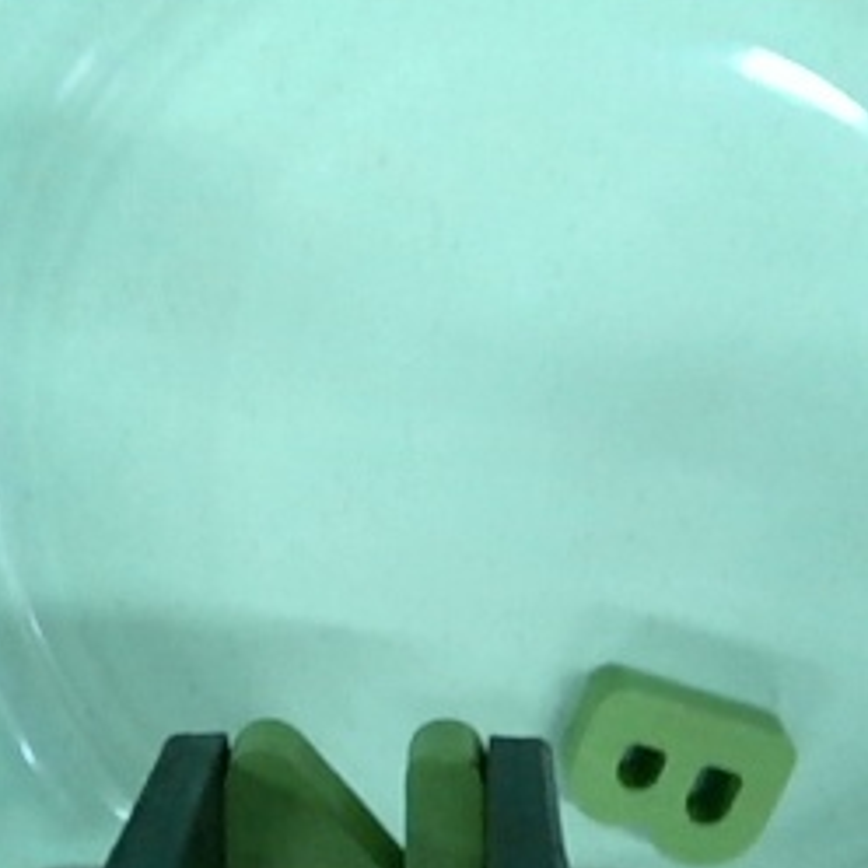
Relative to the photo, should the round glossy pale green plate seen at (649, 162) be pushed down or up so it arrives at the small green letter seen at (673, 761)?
Down.

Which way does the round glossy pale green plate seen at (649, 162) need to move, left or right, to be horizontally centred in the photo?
Left.

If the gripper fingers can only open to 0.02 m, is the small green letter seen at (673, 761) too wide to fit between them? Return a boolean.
True

